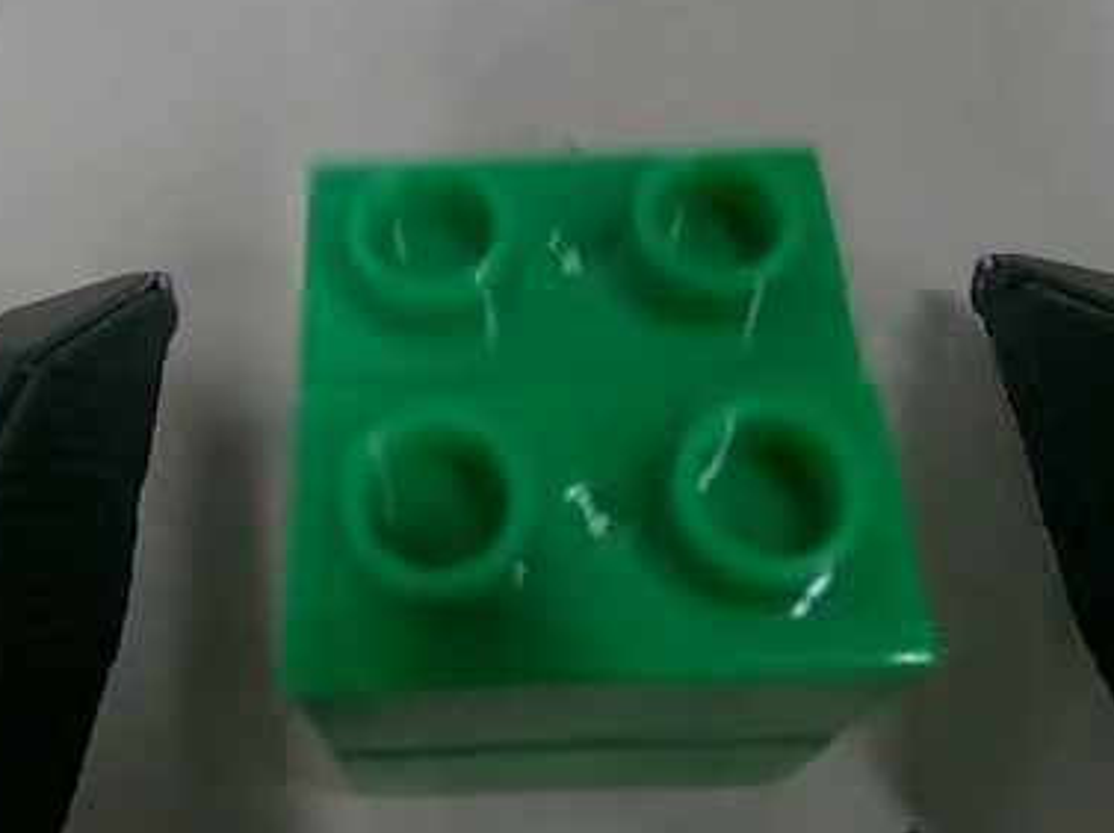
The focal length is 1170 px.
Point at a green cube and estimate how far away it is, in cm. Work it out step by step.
Position in the image: (604, 550)
Opposite edges: (295, 482), (892, 461)
Size in the image = √((892 - 295)² + (482 - 461)²) = 597 px
Real size ≈ 3.5 cm
Distance = focal length × real size / size in the image = 1170 × 3.5 / 597 = 6.9 cm
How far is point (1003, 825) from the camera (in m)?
0.083
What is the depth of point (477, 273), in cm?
7.6
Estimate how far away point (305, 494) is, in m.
0.068
